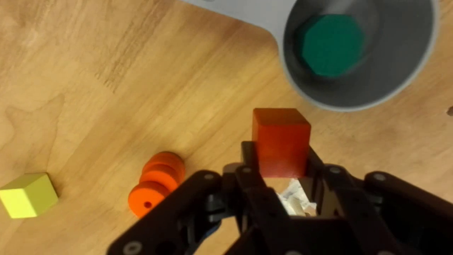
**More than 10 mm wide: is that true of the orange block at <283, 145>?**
yes

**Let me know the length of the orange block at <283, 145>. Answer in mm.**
roughly 43 mm

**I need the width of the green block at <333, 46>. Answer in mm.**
roughly 39 mm

